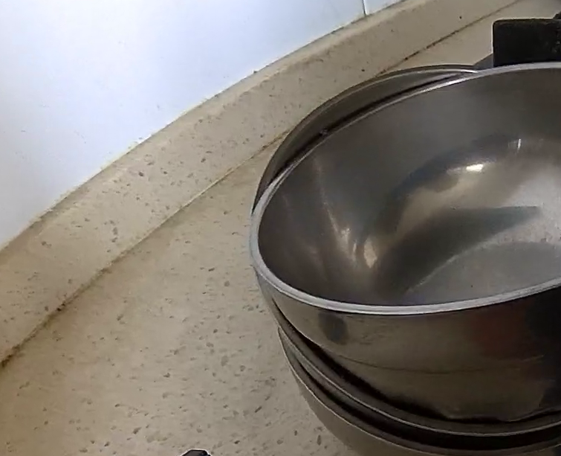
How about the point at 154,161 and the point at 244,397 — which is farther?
the point at 154,161

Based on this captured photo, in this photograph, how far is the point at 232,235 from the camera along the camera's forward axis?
33.9cm

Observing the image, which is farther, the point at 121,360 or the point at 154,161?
the point at 154,161

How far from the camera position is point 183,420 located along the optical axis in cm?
24.7

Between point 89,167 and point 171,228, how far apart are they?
0.071 meters

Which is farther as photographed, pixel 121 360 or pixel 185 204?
pixel 185 204

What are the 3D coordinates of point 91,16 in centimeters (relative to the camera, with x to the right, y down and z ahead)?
(-11.1, -12.2, 28.9)

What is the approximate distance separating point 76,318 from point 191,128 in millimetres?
135

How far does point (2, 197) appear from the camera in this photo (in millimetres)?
281

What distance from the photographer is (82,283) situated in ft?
1.081

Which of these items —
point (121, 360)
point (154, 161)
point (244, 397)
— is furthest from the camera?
point (154, 161)

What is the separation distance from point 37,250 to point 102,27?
12.8 centimetres

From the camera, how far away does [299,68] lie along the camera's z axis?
1.248 ft

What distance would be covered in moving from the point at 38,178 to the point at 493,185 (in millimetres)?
237

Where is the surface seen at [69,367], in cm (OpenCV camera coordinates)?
(-12.2, 7.3, 29.3)

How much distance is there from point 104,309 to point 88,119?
111mm

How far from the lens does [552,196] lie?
0.623 feet

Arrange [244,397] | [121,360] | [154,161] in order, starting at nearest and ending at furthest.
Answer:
[244,397] < [121,360] < [154,161]

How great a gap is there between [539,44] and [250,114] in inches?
7.53

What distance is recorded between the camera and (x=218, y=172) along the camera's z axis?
37.1 cm

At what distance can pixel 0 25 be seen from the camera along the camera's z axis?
0.255 meters

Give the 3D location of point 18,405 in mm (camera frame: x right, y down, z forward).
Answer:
(-155, 91, 283)

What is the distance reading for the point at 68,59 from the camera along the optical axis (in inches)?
11.31
